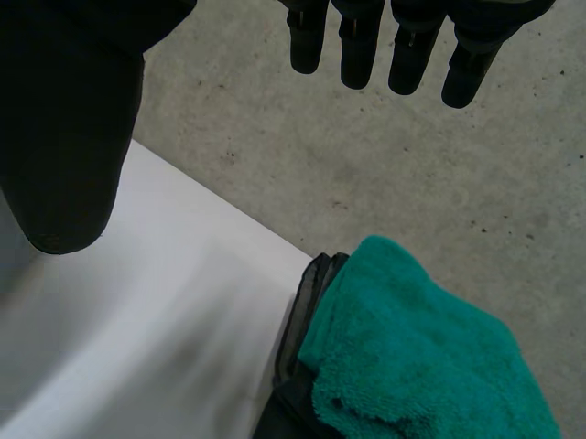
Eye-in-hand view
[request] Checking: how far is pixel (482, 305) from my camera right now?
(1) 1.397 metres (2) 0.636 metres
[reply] (2) 0.636 metres
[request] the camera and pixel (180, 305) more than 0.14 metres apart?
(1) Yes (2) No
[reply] (1) Yes
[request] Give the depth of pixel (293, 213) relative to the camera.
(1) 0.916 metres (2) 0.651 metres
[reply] (2) 0.651 metres
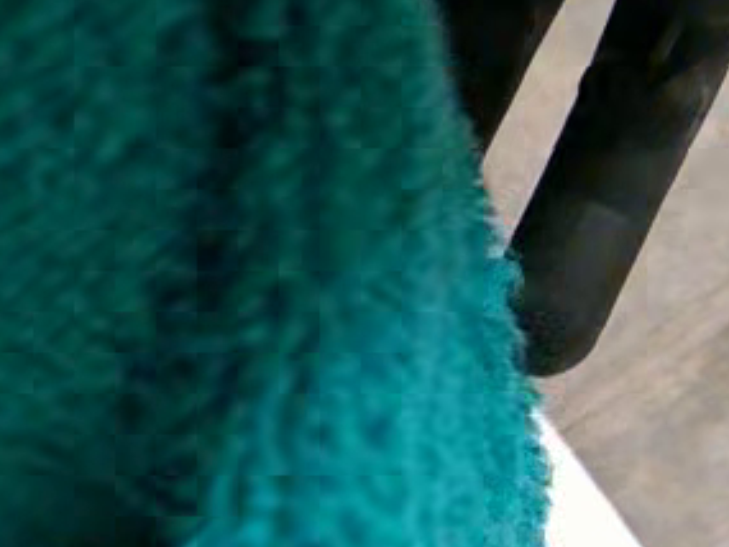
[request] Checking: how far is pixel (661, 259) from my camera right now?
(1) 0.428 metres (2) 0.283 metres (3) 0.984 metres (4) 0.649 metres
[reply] (4) 0.649 metres
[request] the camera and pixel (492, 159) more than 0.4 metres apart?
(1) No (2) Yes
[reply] (2) Yes
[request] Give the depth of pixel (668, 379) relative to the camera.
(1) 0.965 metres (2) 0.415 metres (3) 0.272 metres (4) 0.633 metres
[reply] (4) 0.633 metres
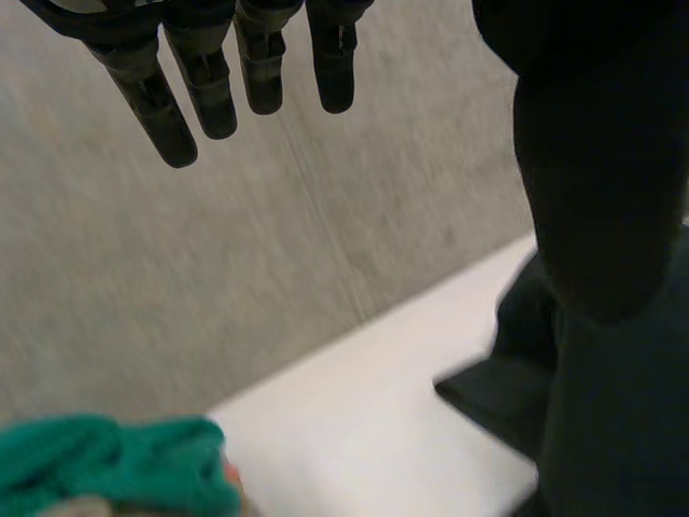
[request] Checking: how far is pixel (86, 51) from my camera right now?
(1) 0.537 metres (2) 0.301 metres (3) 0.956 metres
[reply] (1) 0.537 metres
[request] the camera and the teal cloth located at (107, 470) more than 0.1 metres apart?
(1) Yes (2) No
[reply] (1) Yes
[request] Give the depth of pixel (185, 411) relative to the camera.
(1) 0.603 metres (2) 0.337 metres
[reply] (1) 0.603 metres
